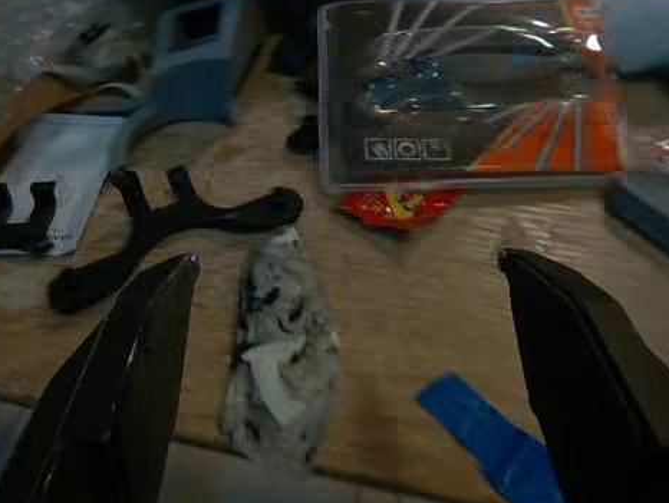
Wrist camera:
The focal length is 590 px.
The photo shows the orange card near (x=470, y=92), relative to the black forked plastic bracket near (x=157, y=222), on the right.
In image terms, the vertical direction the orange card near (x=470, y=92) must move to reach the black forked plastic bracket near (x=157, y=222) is down.
